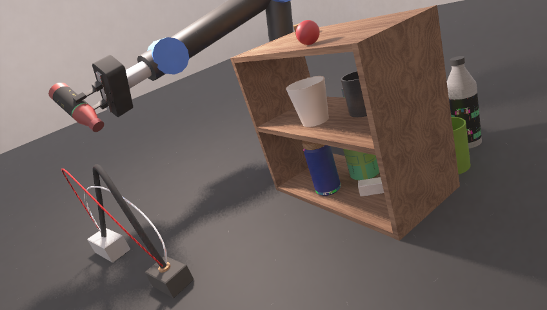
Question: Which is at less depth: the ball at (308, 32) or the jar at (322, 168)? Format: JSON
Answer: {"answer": "ball"}

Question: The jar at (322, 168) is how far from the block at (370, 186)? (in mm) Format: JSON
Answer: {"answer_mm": 114}

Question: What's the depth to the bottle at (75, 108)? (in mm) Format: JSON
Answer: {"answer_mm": 829}

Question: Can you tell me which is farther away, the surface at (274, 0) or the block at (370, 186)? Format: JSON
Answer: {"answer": "surface at (274, 0)"}

